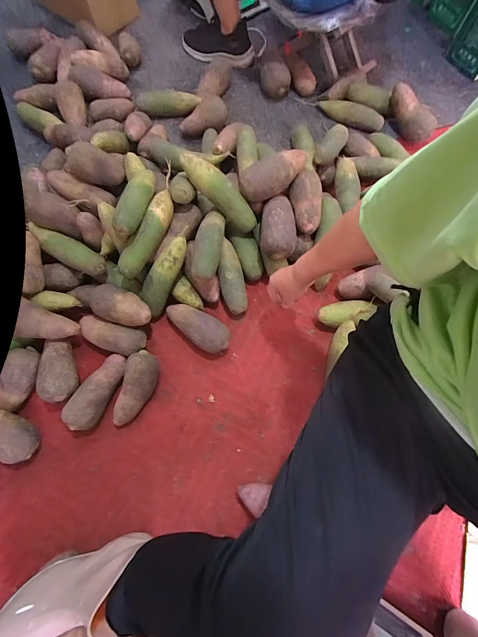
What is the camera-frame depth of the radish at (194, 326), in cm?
67.0
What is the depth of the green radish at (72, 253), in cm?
65.8
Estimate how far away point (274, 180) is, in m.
0.615
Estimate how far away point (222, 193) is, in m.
0.622
